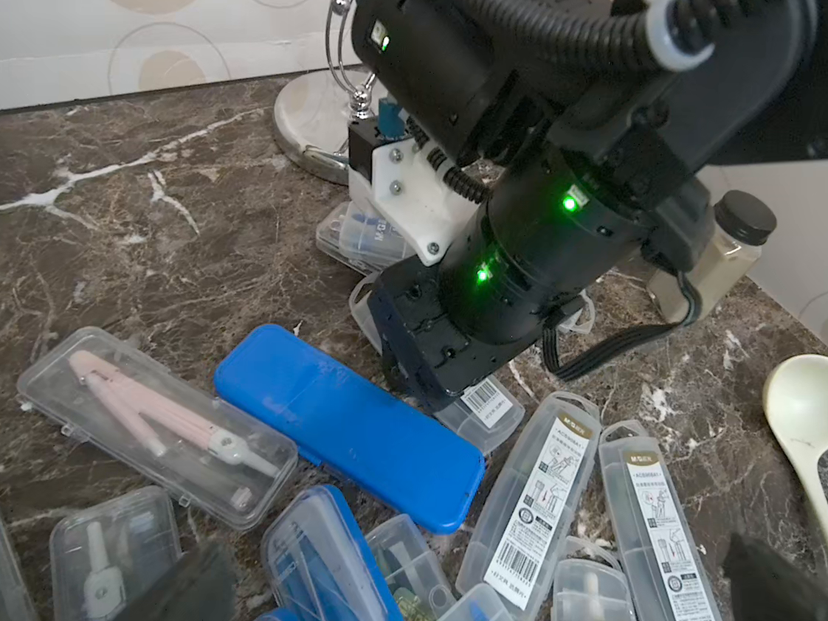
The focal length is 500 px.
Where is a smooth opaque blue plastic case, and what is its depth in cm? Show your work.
Pixel: (357, 431)
Endpoints: (229, 354), (471, 501)
Span in the image = sqrt((471 - 229)^2 + (501 - 354)^2) = 283 px
Real span ≈ 15.7 cm
Depth = focal length * real span / span in the image = 500 * 15.7 / 283 = 27.7 cm
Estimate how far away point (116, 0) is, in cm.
40.4
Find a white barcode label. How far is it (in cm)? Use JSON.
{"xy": [691, 607], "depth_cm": 26.6}
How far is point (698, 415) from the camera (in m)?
0.370
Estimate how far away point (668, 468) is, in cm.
31.6
